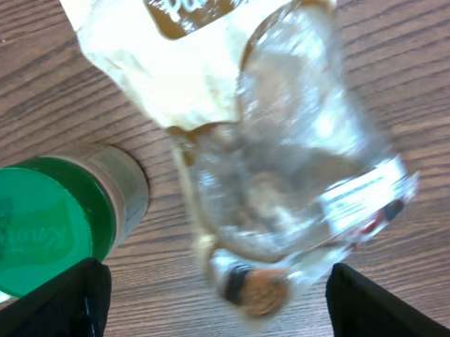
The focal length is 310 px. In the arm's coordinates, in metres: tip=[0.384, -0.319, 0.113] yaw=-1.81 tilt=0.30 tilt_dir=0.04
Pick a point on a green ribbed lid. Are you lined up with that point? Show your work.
Green ribbed lid: pixel (26, 229)
Going straight down, the gripper lands at: (228, 190)
Gap right in the image ≈ -0.088 m
Gap up in the image ≈ -0.001 m
Image right, in the arm's axes = (cos(yaw), sin(yaw)) = (cos(-1.81), sin(-1.81)) = (-0.237, -0.972)
Image up, in the arm's axes = (-sin(yaw), cos(yaw)) = (0.972, -0.237)
Move = gap right * image right + gap up * image up = -0.088 * (-0.237, -0.972) + (-0.001) * (0.972, -0.237) = (0.020, 0.086) m
New position = tip + move = (0.384, -0.319) + (0.020, 0.086) = (0.404, -0.233) m
Length of the move = sqrt(0.020^2 + 0.086^2) = 0.088 m
Lined up (within 0.02 m)? 0.088 >= 0.02, so no
